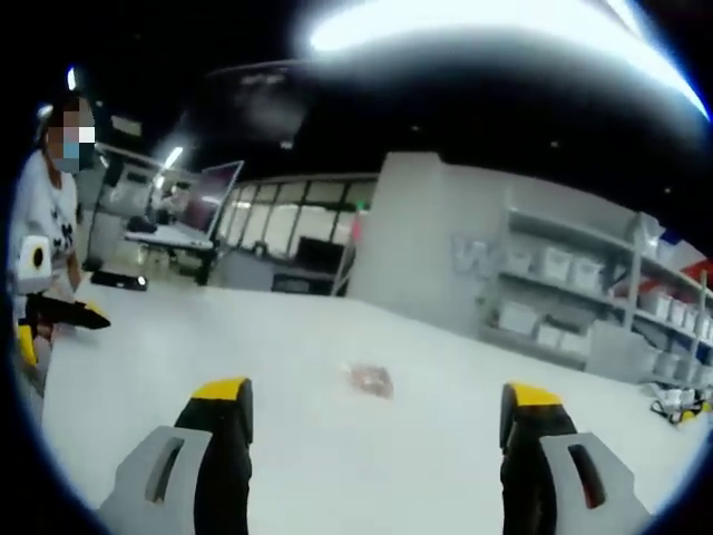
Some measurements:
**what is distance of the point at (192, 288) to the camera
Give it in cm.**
Around 53 centimeters

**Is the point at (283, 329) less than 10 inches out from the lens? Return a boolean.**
False

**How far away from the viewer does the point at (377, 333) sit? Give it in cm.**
Around 71 centimeters

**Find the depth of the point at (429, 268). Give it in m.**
Around 2.68 meters

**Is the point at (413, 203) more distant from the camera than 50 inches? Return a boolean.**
True

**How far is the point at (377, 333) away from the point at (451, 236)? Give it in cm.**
Around 224 centimeters

